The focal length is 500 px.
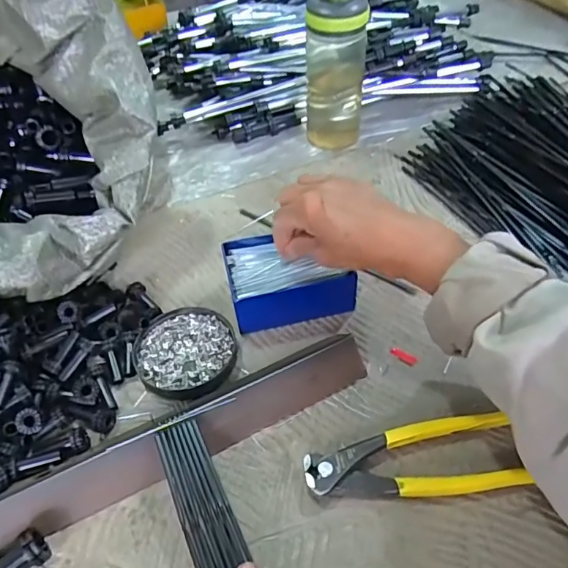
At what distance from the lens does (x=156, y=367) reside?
0.414 metres

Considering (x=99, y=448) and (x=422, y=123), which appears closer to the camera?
(x=99, y=448)

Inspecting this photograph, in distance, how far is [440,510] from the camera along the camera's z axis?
33.4 centimetres

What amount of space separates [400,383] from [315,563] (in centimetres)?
15.0

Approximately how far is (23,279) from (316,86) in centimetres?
41.6

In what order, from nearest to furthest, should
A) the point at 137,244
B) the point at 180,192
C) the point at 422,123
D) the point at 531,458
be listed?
the point at 531,458 → the point at 137,244 → the point at 180,192 → the point at 422,123

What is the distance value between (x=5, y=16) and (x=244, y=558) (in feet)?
1.606

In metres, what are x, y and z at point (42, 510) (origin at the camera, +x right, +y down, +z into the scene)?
(-0.163, 0.153, 0.337)

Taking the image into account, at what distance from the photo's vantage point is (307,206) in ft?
1.228

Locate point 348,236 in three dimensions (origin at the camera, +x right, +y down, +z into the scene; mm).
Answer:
(46, -35, 361)

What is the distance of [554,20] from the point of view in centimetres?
93.3

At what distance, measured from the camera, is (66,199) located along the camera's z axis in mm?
497

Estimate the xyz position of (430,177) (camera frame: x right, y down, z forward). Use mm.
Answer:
(173, -125, 588)

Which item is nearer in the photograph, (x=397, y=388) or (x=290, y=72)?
(x=397, y=388)

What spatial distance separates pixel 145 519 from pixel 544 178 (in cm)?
50.1

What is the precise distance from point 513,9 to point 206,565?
111.1cm

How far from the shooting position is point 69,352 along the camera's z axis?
41.4cm

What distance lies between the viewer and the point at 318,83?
62.3 cm

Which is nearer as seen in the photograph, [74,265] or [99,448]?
[99,448]

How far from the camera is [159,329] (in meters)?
0.443

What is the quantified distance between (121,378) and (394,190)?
369 mm

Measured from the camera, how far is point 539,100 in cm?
61.5

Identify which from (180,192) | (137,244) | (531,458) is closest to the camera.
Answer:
(531,458)
